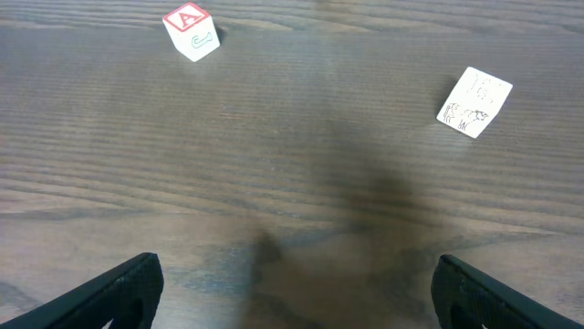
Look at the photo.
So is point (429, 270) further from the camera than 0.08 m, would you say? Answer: yes
